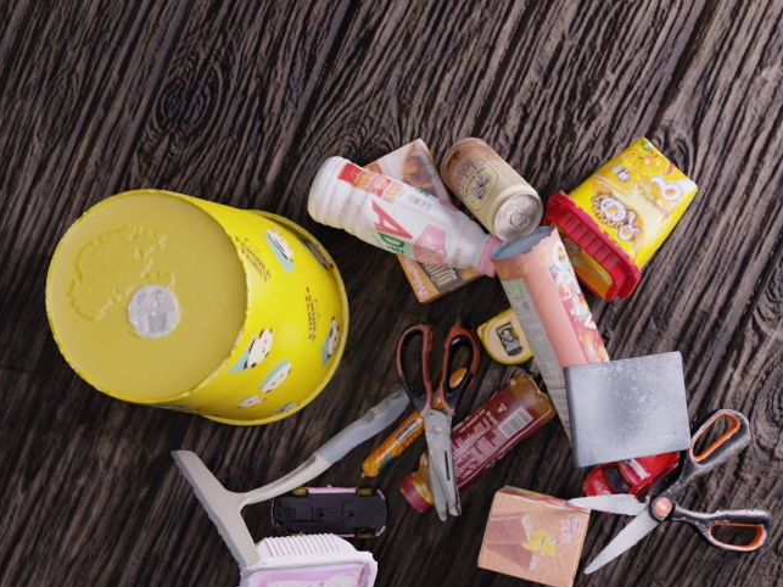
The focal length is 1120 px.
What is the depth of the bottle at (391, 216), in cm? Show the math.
Edge pixels: (309, 190), (494, 266)
Physical size across the view: about 19.9 cm
Apparent size = sqrt((494 - 309)^2 + (266 - 190)^2) = 200 px
Depth = focal length * physical size / apparent size = 1120 * 19.9 / 200 = 111.4 cm
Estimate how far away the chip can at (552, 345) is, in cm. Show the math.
Edge pixels: (492, 255), (571, 438)
Physical size across the view: about 19.2 cm
Apparent size = sqrt((571 - 492)^2 + (438 - 255)^2) = 199 px
Depth = focal length * physical size / apparent size = 1120 * 19.2 / 199 = 108.1 cm
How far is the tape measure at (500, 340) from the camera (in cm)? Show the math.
Edge pixels: (495, 315), (521, 364)
Physical size across the view: about 5.7 cm
Apparent size = sqrt((521 - 495)^2 + (364 - 315)^2) = 55 px
Depth = focal length * physical size / apparent size = 1120 * 5.7 / 55 = 116.1 cm
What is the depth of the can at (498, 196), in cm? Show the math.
Edge pixels: (450, 148), (533, 231)
Physical size across the view: about 11.5 cm
Apparent size = sqrt((533 - 450)^2 + (231 - 148)^2) = 117 px
Depth = focal length * physical size / apparent size = 1120 * 11.5 / 117 = 110.1 cm
